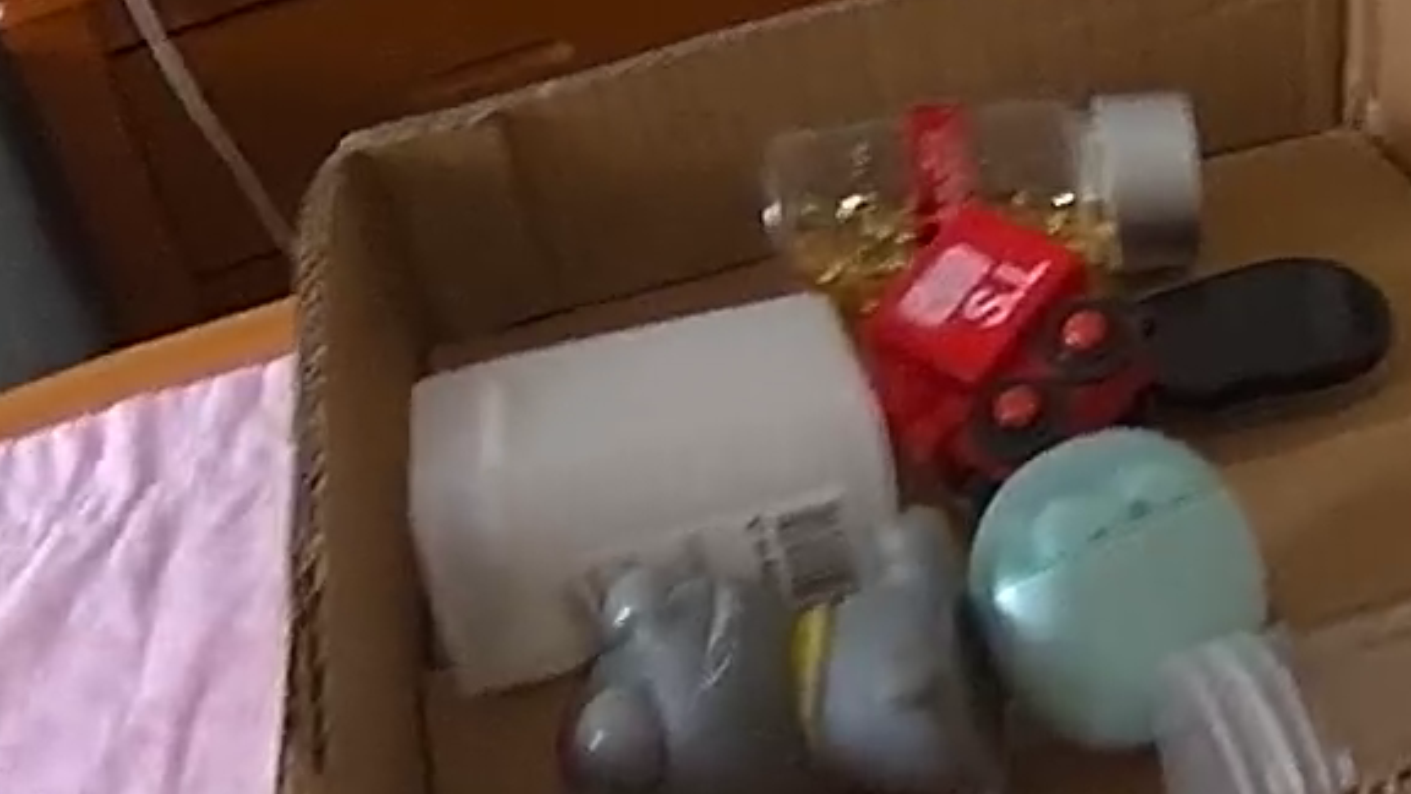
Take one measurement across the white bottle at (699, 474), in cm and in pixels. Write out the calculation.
Actual size ≈ 8.3 cm
Edges: (416, 545), (884, 428)
Apparent size = √((884 − 416)² + (545 − 428)²) = 482 px
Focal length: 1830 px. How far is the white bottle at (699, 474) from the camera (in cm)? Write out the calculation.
Depth = focal length × actual size / apparent size = 1830 × 8.3 / 482 = 31.5 cm
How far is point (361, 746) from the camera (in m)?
0.274
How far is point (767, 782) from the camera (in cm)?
27.3
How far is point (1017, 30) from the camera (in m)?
0.407
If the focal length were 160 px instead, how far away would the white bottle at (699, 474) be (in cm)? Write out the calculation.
Depth = focal length × actual size / apparent size = 160 × 8.3 / 482 = 2.8 cm
